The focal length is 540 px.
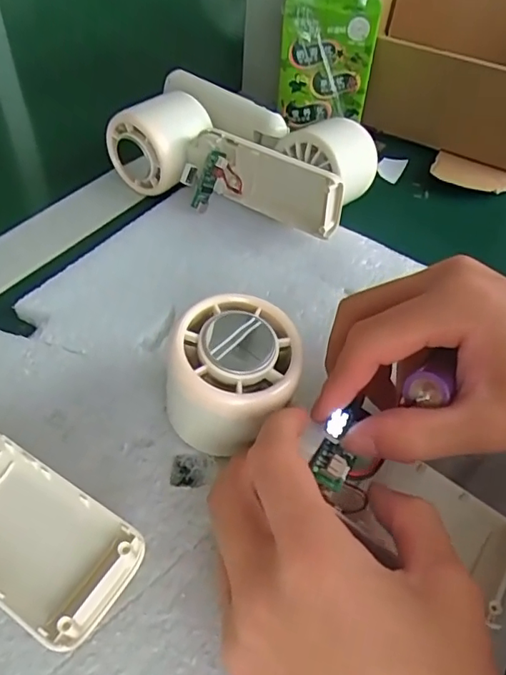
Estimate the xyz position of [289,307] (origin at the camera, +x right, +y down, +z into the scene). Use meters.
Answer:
(0.021, -0.017, 0.306)

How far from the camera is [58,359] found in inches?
10.81

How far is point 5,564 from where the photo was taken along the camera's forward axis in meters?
0.196

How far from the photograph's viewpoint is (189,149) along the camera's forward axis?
35.7cm

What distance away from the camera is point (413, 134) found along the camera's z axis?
503mm

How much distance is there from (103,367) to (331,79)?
0.871ft

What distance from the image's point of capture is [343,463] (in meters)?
0.214

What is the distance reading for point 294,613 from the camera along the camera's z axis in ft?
0.517

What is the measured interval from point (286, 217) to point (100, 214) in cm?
12.9

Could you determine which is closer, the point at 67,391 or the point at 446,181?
the point at 67,391

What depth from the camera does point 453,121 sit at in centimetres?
46.5

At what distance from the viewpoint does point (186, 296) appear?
31.4cm

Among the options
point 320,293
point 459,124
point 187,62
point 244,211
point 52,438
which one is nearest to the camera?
point 52,438

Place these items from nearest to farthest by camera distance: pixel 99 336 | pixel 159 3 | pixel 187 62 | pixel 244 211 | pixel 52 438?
1. pixel 52 438
2. pixel 99 336
3. pixel 244 211
4. pixel 159 3
5. pixel 187 62

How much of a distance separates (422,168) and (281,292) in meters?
0.188

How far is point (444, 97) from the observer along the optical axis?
439 mm

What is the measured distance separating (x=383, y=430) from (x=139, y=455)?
4.36 inches

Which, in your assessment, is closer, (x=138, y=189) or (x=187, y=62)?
(x=138, y=189)

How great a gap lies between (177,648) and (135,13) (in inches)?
68.81

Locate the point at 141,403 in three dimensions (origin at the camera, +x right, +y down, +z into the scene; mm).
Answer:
(-54, 32, 265)

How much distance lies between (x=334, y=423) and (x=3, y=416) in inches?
6.00

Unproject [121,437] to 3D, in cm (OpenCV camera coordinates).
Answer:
(-6.1, 4.6, 25.1)

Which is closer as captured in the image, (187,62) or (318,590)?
(318,590)
